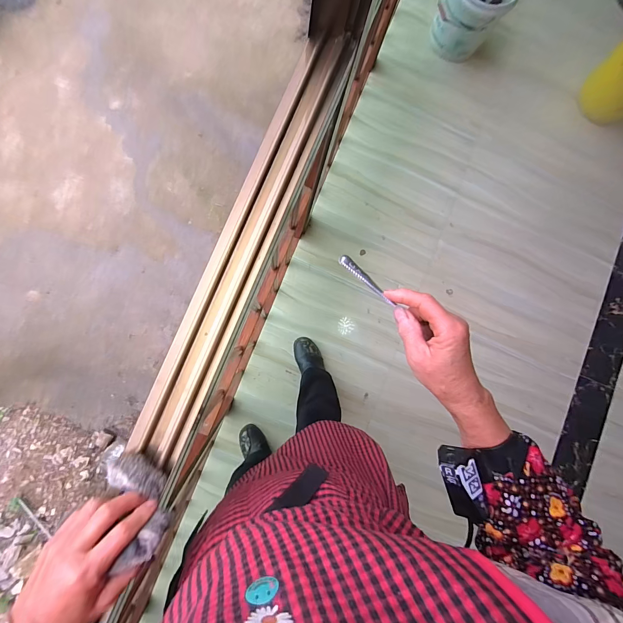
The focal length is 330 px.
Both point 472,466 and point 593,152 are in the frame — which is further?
point 593,152

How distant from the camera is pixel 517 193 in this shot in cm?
144.8

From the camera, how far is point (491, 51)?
4.874ft

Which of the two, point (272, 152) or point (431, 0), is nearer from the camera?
point (272, 152)

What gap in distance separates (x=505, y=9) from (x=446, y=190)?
2.445 feet

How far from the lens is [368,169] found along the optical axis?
1374mm

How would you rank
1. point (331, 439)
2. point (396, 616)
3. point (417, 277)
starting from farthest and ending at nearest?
1. point (417, 277)
2. point (331, 439)
3. point (396, 616)

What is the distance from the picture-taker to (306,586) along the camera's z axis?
0.22 meters

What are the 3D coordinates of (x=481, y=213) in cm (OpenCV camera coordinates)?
(74.6, -43.0, 144.8)

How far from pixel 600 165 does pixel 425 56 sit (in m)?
0.94

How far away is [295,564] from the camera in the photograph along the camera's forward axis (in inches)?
9.24

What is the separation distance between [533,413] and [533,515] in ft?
4.73

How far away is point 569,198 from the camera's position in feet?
4.82

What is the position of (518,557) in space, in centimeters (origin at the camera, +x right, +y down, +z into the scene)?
(19.3, 23.0, 30.8)

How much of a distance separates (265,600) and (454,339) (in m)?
0.25

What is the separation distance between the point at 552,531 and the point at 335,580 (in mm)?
218

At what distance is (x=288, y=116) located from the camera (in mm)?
456

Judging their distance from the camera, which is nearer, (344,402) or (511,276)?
(344,402)

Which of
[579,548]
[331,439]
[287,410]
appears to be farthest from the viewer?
[287,410]

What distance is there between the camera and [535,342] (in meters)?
1.51

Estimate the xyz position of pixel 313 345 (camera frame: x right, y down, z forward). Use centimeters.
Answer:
(0.8, 13.1, 128.6)

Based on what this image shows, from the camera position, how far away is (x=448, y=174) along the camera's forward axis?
4.553 feet

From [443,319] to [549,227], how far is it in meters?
1.54
